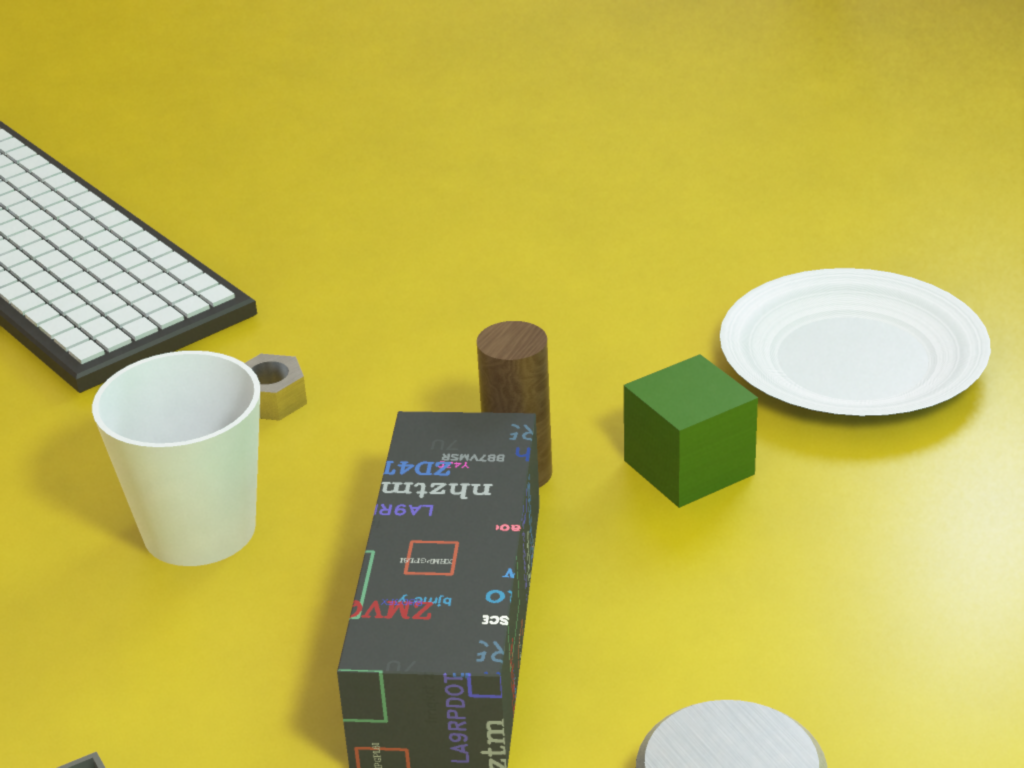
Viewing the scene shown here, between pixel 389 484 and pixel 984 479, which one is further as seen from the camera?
pixel 984 479

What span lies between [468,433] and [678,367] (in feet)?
0.45

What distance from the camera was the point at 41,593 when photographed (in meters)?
1.02

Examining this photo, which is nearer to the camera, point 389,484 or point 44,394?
point 389,484

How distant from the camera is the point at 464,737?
34.90 inches

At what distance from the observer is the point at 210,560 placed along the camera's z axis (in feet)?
3.39

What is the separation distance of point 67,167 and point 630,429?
1.821 ft

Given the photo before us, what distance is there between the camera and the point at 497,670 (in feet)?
2.84

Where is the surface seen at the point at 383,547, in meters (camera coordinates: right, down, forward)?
(-0.063, 0.080, 0.940)

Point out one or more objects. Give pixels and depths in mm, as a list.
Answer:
- box (443, 594): 909 mm
- cube (690, 430): 1032 mm

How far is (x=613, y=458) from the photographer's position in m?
1.10

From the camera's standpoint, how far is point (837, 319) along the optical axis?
3.935ft

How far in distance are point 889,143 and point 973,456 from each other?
378 millimetres

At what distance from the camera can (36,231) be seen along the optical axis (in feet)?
4.30

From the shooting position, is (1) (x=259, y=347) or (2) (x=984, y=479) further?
(1) (x=259, y=347)

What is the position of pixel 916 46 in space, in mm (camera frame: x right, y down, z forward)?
(321, -268, 1527)

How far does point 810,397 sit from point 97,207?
0.52 metres

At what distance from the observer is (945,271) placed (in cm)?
124.8
